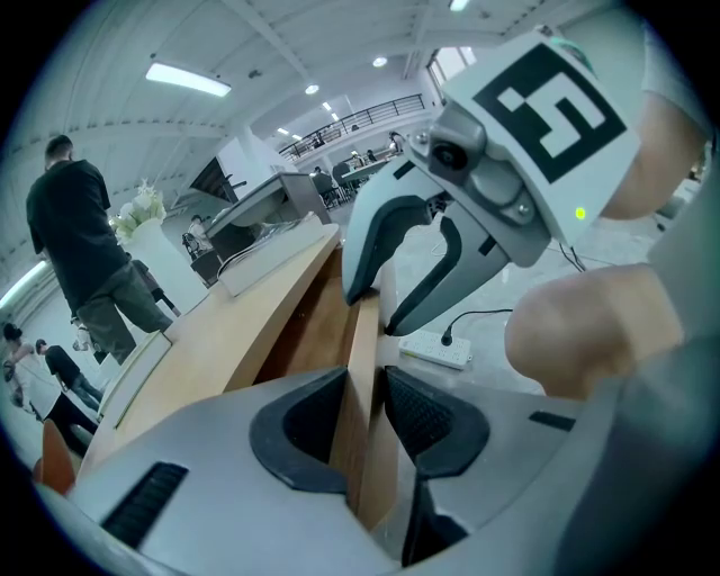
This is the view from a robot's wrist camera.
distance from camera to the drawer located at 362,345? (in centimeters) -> 10.9 centimeters
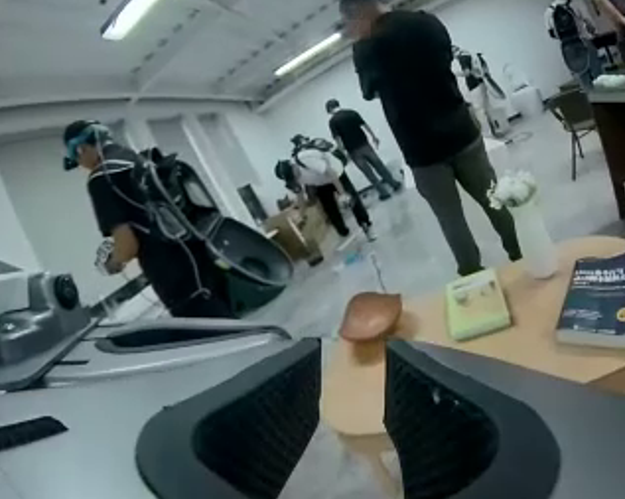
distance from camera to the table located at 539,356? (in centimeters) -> 53.3 centimeters
